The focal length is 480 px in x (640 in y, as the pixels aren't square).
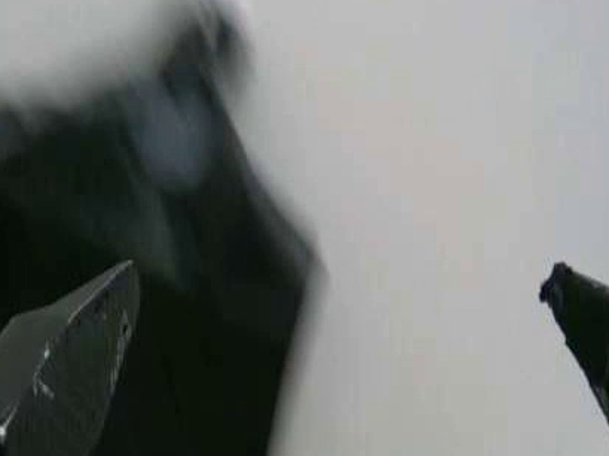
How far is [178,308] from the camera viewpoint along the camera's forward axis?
39.2 centimetres

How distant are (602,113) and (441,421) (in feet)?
0.852

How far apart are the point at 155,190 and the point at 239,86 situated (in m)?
0.102

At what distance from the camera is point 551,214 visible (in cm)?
45.7

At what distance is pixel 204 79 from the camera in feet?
1.327

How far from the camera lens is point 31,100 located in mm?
405

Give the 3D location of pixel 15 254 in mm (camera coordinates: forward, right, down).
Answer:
(384, -237, 16)

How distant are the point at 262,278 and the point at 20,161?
8.31 inches

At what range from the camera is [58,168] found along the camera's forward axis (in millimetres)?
388

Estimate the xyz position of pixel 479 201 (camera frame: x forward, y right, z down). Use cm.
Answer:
(45.1, 16.0, -1.8)

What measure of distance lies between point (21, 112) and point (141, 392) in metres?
0.203

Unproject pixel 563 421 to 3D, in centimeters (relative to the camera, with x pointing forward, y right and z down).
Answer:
(47.3, 25.5, 14.3)

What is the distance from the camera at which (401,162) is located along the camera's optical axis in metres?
0.443

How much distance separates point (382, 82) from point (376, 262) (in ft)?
0.396

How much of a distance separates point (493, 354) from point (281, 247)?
0.221 metres

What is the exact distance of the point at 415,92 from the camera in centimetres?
43.9

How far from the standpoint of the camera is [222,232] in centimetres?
40.1

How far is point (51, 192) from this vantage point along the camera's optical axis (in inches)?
15.20
